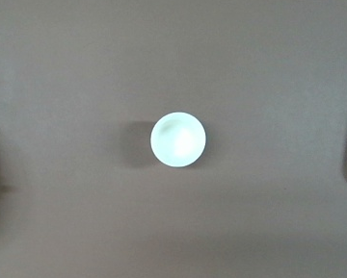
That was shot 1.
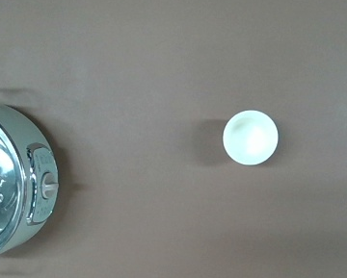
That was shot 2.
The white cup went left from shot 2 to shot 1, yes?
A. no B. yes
B. yes
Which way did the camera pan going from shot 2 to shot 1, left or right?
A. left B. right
B. right
